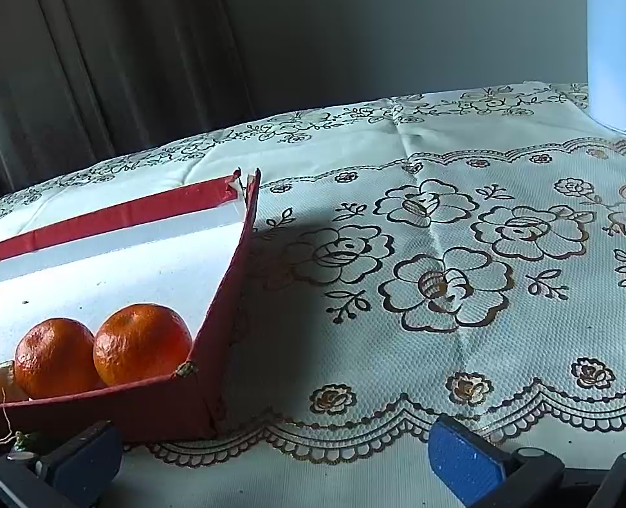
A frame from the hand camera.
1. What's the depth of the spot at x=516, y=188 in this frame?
about 30.8cm
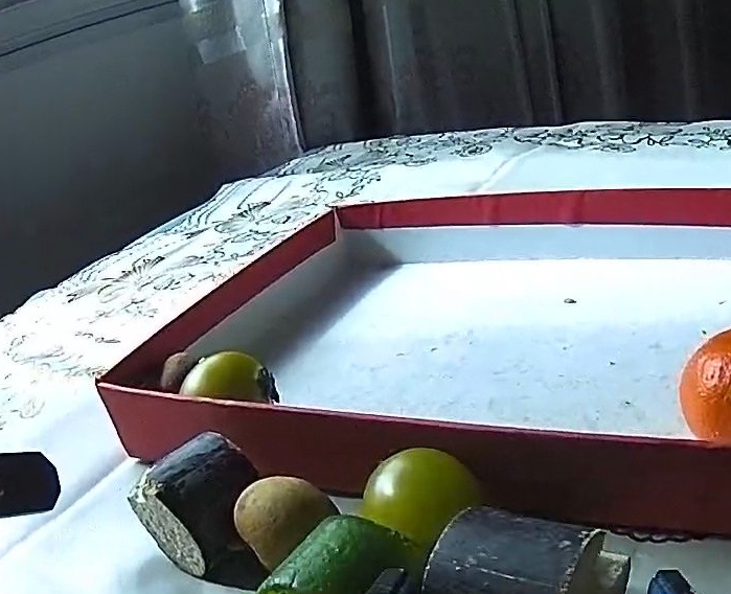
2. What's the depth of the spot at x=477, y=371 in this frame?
about 28.7cm
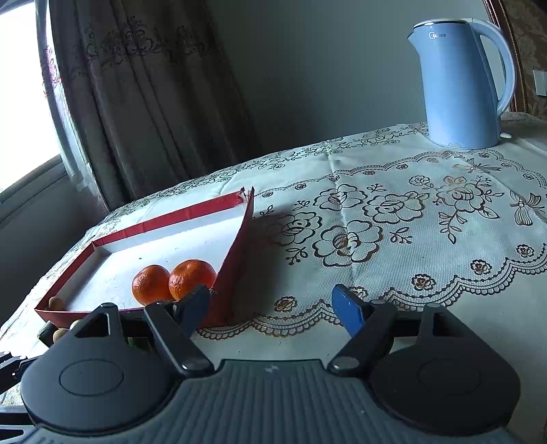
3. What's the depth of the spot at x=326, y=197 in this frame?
about 32.0cm
